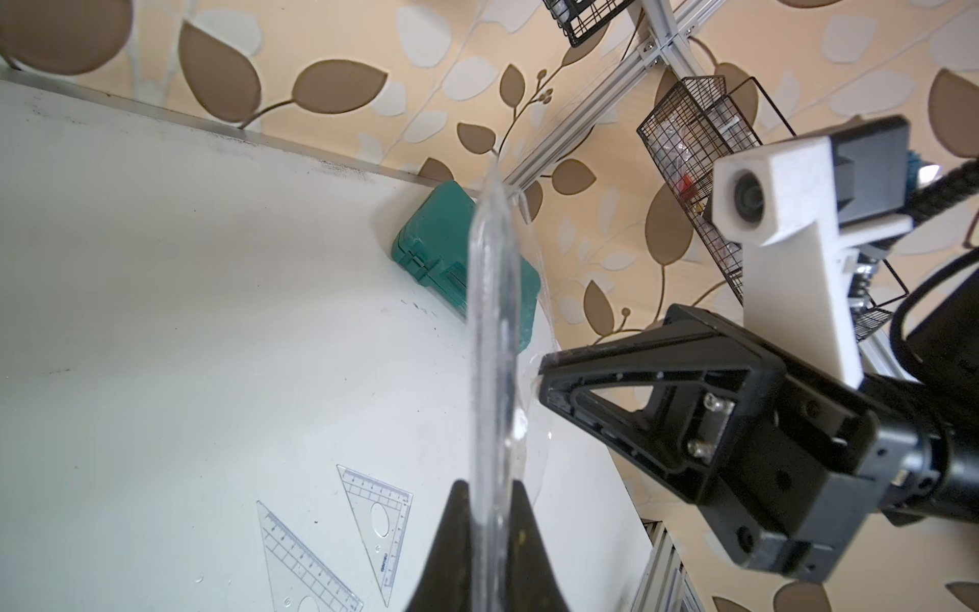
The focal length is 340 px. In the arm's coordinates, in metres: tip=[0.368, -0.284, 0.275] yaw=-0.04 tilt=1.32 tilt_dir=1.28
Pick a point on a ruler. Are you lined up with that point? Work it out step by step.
Ruler: at (301, 579)
Where the gripper would land if lowered vertically: (228, 586)
Offset right in the picture ≈ 0.047 m
Offset up in the picture ≈ 0.007 m
Picture right, in the arm's axes = (cos(yaw), sin(yaw)) = (cos(-0.04), sin(-0.04)) = (0.999, -0.040)
Picture up, in the arm's axes = (-sin(yaw), cos(yaw)) = (0.040, 0.999)
Move = offset right × picture right + offset up × picture up = 0.047 × (0.999, -0.040) + 0.007 × (0.040, 0.999) = (0.047, 0.005) m
Target = tip + move = (0.368, -0.284) + (0.047, 0.005) = (0.415, -0.279) m
Distance to move = √(0.047² + 0.005²) = 0.047 m
Lined up (within 0.02 m)? 0.047 ≥ 0.02, so no
